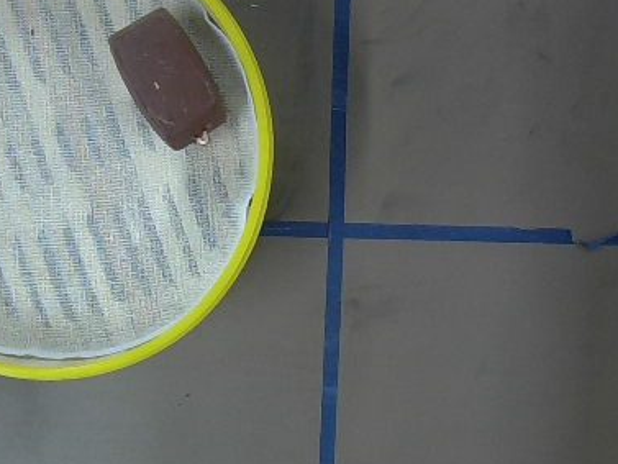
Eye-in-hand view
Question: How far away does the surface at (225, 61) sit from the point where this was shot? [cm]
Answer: I'd estimate 38.7 cm.

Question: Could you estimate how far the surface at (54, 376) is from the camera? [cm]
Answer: Close to 36.8 cm.

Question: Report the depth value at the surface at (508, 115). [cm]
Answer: Around 49.4 cm.

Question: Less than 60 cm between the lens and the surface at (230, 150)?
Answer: Yep.

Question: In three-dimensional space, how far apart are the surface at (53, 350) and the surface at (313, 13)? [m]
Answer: Straight line: 0.258 m.

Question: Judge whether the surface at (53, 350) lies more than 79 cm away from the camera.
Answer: Nope.

